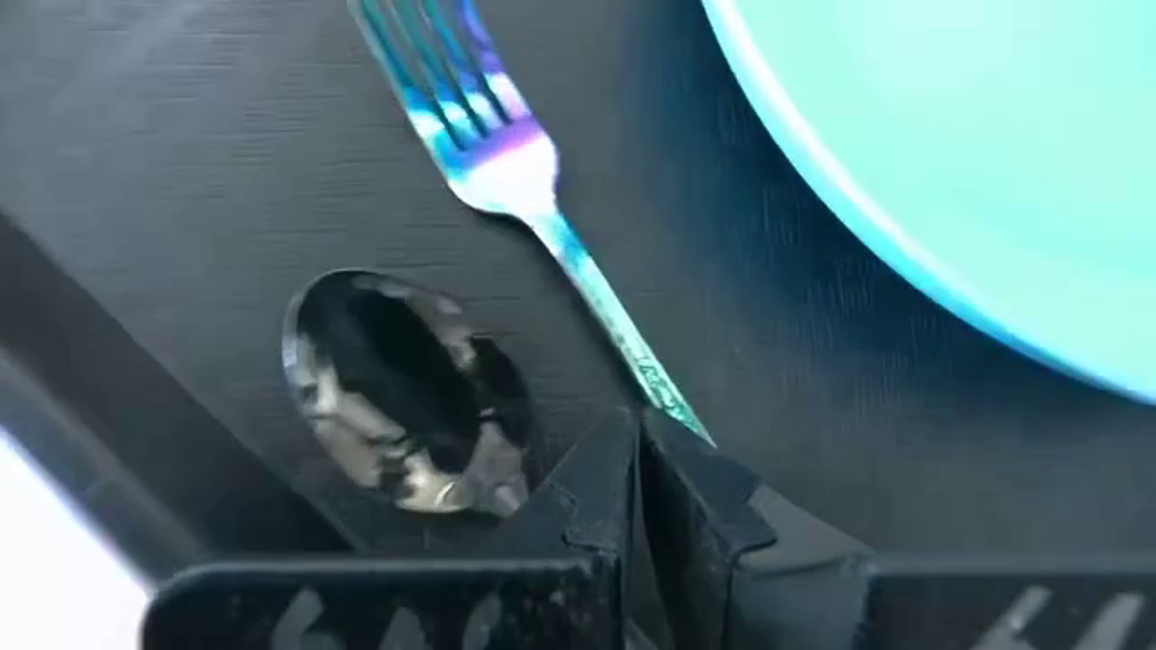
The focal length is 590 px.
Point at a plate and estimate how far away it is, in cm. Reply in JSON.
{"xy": [958, 114], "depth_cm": 13.9}
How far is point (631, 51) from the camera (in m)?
0.14
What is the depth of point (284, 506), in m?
0.12
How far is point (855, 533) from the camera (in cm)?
13.1
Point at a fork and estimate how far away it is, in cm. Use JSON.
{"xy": [483, 136], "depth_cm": 13.2}
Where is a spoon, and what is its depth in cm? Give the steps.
Pixel: (407, 389)
Opposite edges: (291, 392), (524, 392)
Size in the image = 524 - 291 = 233 px
Actual size ≈ 5.0 cm
Depth = focal length × actual size / size in the image = 590 × 5.0 / 233 = 12.7 cm
